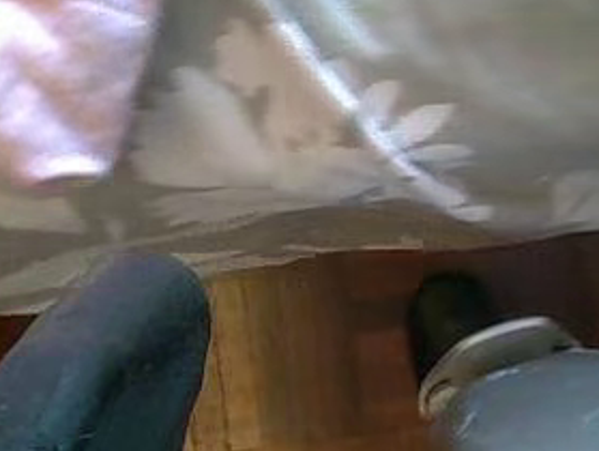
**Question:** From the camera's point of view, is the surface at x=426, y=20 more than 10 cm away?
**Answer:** yes

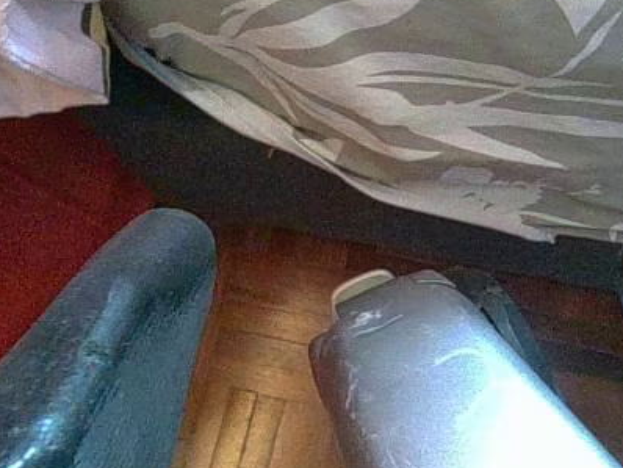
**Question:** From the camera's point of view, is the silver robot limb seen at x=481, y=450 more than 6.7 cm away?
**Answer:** yes

